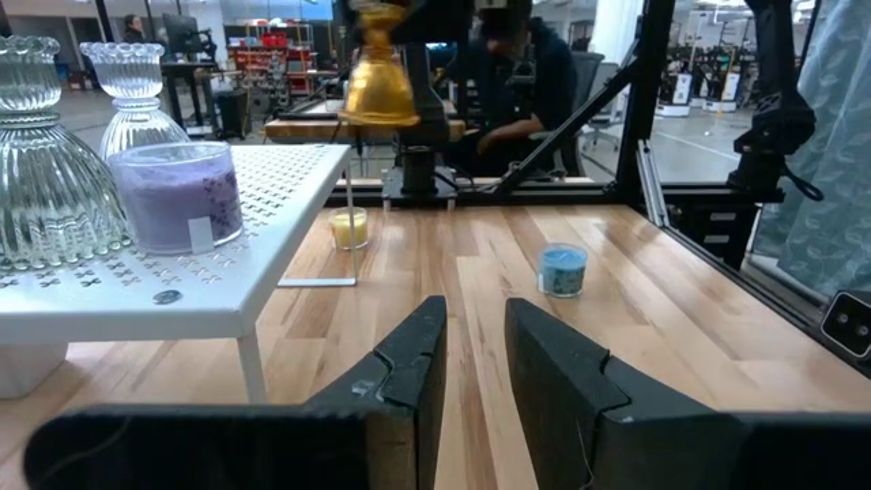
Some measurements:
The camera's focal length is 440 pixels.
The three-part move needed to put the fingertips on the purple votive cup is five inches to the left, one inch up and four inches forward.
